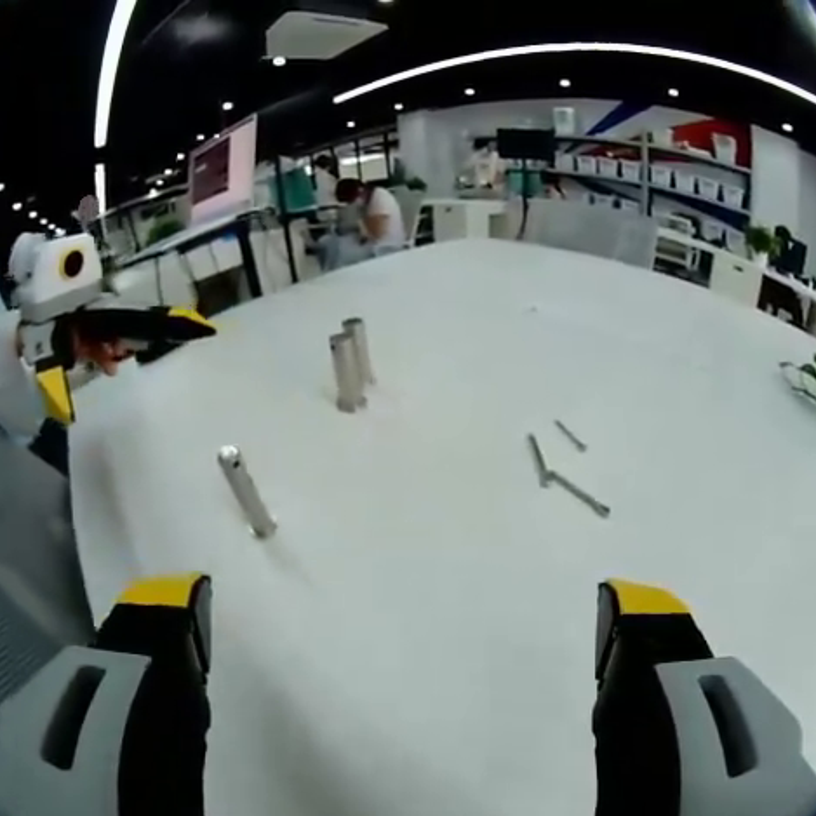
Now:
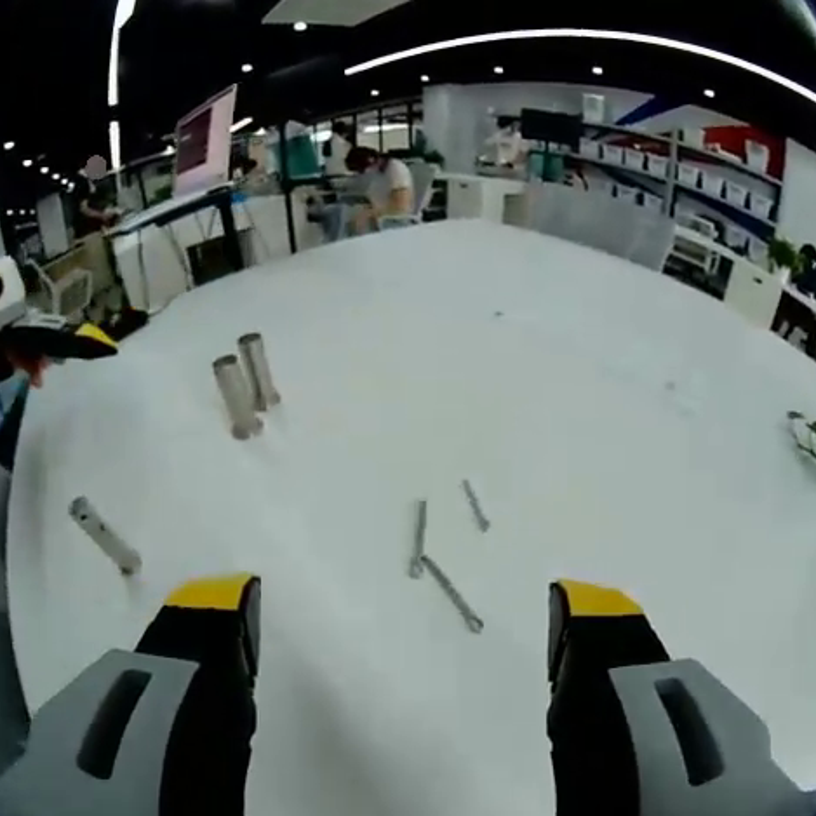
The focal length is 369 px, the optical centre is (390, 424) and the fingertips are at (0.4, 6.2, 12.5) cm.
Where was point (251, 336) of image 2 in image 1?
[353, 320]
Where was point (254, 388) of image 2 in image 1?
[357, 370]
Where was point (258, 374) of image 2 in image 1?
[360, 357]
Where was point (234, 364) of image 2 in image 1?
[347, 341]
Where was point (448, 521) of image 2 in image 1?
[556, 447]
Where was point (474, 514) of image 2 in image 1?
[572, 441]
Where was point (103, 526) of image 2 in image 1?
[250, 479]
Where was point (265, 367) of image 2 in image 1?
[365, 352]
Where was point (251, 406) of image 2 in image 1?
[356, 384]
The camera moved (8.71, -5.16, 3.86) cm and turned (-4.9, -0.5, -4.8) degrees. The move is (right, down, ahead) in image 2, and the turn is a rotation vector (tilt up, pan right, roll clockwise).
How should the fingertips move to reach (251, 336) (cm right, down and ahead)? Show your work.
Same point in image 1: (353, 320)
Lens distortion: too large to triangulate
Depth by eye ≈ 26.8 cm
Right of the camera ≈ -10.9 cm
Down from the camera ≈ -6.8 cm
From the fingertips = (right, down, depth) − fingertips = (-10.9, -6.8, 26.8) − (0.4, 6.2, 12.5) = (-11.3, -13.0, 14.3) cm
Would the fingertips close on that exact spot? no
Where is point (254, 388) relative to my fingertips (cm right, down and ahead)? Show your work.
Same point in image 1: (357, 370)
Lens distortion: small
Corrected for the turn = (357, 370) rotated by (4.9, 0.5, 4.8) degrees = (366, 335)
Disparity in x = 366 − 254 = 112 px
Pixels from centre = 366 − 390 = -24 px
Depth = (focal length × move right − pixels from centre × move ahead) / disparity = (369 × 8.71 − (-24) × 3.86) / 112 = (3213.99 − (-92.64)) / 112 = 3306.63 / 112 = 29.5 cm
Right of the camera ≈ -11.4 cm
Down from the camera ≈ -3.0 cm
From the fingertips = (right, down, depth) − fingertips = (-11.4, -3.0, 29.5) − (0.4, 6.2, 12.5) = (-11.8, -9.2, 17.0) cm
Would the fingertips close on that exact spot? no
